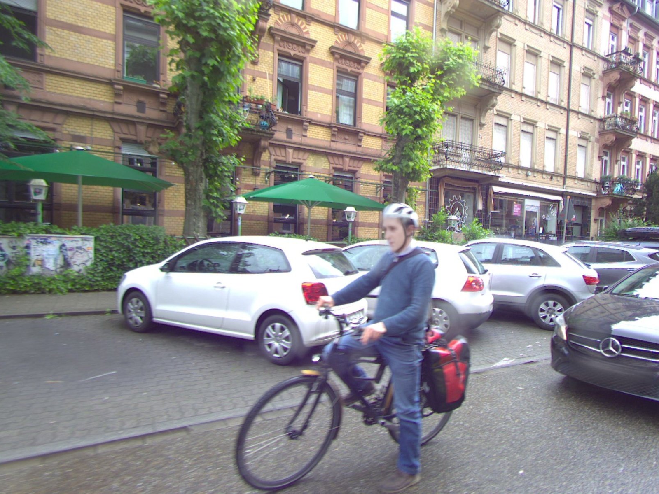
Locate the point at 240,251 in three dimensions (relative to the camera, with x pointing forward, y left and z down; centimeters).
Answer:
(510, 110, 6)

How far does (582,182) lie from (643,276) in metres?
21.5

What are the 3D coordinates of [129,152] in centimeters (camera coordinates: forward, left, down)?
(1256, 599, -273)

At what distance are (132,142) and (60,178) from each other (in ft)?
7.18

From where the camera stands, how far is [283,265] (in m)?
4.83

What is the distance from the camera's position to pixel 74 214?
11.8m

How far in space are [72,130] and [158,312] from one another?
8634mm

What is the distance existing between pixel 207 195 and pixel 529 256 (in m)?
7.78

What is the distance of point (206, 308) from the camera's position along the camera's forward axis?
528cm

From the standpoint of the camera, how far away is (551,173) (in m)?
22.1

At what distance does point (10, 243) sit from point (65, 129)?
5.08m

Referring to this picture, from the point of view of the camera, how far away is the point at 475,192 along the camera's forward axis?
19.0 metres

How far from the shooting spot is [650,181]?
2298 cm

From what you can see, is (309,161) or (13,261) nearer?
(13,261)

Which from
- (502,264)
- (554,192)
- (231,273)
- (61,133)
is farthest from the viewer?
(554,192)

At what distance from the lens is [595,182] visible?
2417 cm

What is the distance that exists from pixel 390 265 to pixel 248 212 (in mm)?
12115

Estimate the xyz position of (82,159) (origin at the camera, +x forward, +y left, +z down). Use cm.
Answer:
(973, 569, -194)

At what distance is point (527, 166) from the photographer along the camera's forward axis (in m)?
21.0

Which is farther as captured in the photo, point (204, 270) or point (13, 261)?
point (13, 261)

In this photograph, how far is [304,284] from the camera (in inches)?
189

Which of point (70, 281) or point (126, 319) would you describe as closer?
point (126, 319)

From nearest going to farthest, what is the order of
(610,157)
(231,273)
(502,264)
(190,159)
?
(231,273), (502,264), (190,159), (610,157)
